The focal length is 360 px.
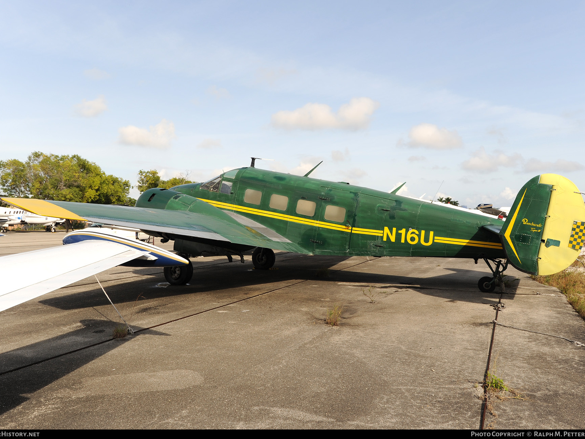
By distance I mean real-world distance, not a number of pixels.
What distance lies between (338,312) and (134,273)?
9.46 meters

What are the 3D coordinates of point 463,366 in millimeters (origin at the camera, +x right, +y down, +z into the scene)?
(2698, 2320, 5657)

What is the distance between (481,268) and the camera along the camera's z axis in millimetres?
18165

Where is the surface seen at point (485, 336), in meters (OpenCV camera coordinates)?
(3.83, 2.33, 7.10)

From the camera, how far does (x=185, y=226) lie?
416 inches

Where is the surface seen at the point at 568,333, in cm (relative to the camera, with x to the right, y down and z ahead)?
(570, 236, 738)

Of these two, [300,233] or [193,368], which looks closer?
[193,368]

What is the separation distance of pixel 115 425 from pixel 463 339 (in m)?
6.06

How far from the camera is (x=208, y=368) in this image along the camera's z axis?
17.8 feet

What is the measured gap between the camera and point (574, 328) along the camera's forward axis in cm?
773

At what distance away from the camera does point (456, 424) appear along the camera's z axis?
4000 mm

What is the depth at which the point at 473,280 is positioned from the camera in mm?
13754

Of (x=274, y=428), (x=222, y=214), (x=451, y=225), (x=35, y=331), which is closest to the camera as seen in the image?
(x=274, y=428)

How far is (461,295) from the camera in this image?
10.9 meters

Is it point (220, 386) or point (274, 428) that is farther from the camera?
point (220, 386)

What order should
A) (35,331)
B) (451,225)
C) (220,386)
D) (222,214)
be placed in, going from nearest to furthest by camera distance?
1. (220,386)
2. (35,331)
3. (451,225)
4. (222,214)

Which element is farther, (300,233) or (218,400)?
(300,233)

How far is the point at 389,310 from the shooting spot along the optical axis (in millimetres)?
9139

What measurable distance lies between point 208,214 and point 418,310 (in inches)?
304

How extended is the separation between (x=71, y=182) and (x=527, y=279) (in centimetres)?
7678

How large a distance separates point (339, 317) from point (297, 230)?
478cm

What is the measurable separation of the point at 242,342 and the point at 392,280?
835cm

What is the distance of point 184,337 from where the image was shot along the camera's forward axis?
22.5 feet
